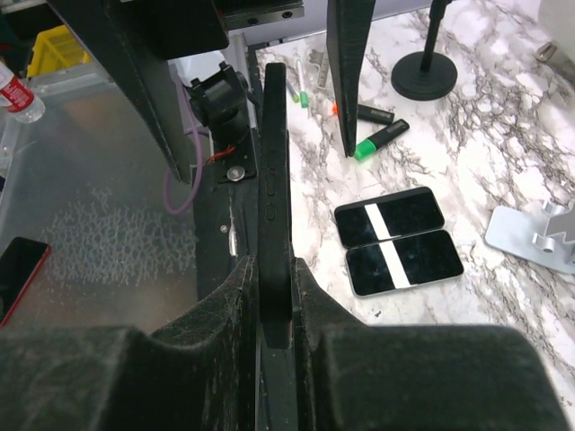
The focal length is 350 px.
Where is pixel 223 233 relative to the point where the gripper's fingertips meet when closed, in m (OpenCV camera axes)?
(-0.098, 0.004, 0.399)

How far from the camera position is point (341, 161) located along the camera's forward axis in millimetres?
579

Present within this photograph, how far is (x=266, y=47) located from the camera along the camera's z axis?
74.9 centimetres

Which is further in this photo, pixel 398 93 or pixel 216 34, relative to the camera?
pixel 398 93

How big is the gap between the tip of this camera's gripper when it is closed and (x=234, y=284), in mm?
43

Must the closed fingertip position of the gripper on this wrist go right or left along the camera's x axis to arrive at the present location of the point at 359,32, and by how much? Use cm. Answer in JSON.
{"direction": "right", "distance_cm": 3.7}

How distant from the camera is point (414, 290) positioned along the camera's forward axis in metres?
0.463

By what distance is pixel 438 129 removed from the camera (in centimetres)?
57.6

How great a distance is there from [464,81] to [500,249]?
1.057 feet

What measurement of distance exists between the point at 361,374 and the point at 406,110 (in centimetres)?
63.9

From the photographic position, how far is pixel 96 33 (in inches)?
5.76

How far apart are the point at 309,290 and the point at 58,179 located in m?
0.724

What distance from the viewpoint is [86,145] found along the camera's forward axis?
2.277 feet

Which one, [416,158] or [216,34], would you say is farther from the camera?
[416,158]

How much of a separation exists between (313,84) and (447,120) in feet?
0.823

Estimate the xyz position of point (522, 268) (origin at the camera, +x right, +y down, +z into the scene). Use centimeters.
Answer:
(30.2, 6.6, 45.3)

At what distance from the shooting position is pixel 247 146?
0.614 meters

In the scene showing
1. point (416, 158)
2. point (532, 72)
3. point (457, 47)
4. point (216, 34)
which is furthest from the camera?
point (457, 47)

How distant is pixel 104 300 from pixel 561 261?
635 millimetres

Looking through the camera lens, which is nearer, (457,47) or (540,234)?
(540,234)

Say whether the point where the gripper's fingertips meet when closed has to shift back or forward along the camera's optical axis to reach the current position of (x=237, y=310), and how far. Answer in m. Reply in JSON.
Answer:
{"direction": "back", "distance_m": 0.062}

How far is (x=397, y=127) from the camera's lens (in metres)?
0.576

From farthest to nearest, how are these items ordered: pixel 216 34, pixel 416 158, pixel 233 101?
pixel 416 158 > pixel 233 101 > pixel 216 34

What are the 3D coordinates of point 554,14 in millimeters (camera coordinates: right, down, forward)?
(399, -307, 526)

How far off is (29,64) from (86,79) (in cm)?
158.4

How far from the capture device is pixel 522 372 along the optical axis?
3.0 cm

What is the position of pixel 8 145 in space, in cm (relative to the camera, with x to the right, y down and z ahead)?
(-59.1, -15.3, 72.9)
